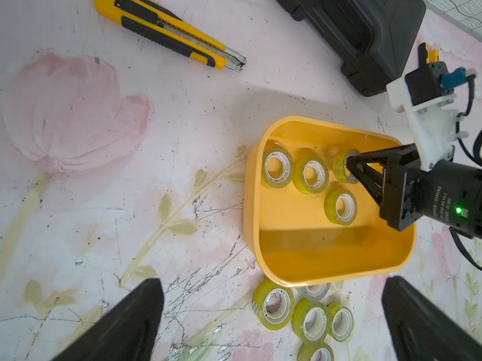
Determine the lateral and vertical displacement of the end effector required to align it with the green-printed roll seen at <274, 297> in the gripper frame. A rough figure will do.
Right: 0 centimeters, then down: 18 centimeters.
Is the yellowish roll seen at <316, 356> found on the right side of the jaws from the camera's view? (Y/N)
Y.
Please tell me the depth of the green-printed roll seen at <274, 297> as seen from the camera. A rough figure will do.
28 centimeters.
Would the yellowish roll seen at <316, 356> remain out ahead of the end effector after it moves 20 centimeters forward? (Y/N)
N.
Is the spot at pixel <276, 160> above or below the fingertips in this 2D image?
Above.
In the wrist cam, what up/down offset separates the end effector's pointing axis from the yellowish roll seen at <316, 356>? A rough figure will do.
Down: 26 centimeters.
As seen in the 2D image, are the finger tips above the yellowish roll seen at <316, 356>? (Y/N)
Y.
